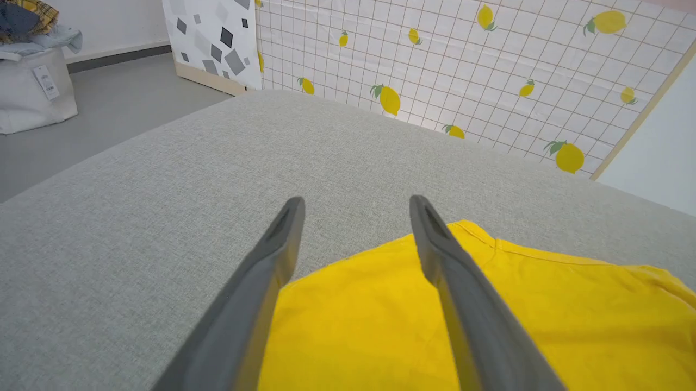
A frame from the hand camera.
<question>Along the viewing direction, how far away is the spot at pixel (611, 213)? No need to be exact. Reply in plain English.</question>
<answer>Looks like 293 mm.</answer>
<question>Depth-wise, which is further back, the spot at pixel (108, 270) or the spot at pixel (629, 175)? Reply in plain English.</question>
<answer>The spot at pixel (629, 175) is further away.</answer>
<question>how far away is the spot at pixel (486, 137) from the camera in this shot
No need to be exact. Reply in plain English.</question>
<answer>About 853 mm.</answer>
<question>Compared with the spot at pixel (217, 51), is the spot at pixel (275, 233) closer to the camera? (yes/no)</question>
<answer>yes</answer>
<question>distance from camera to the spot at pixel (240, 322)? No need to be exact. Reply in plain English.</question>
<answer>About 60 mm.</answer>
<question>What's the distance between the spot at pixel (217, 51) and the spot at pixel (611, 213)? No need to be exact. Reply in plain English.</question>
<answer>approx 1336 mm</answer>
